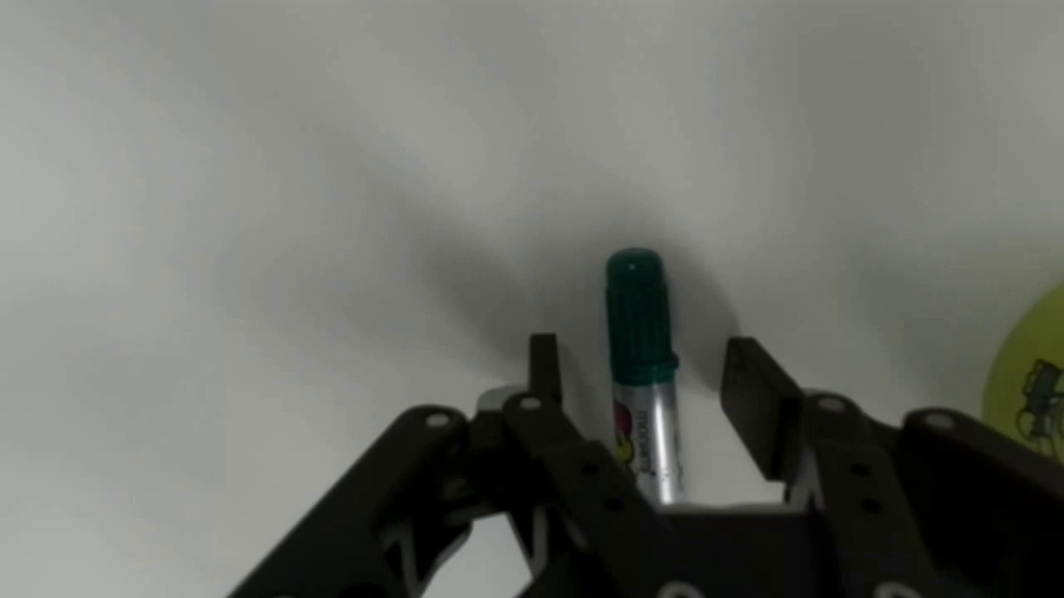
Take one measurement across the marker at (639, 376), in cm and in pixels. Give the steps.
Actual size ≈ 1.6 cm
Opposite edges: (613, 378), (674, 375)
Apparent size = √((674 − 613)² + (378 − 375)²) = 61 px
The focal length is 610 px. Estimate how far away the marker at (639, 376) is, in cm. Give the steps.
Depth = focal length × actual size ÷ apparent size = 610 × 1.6 ÷ 61 = 16.0 cm
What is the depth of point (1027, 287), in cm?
15.7
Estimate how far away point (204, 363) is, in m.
0.181
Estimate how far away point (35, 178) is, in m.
0.169
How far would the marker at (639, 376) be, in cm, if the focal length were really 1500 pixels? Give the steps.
Depth = focal length × actual size ÷ apparent size = 1500 × 1.6 ÷ 61 = 39.3 cm
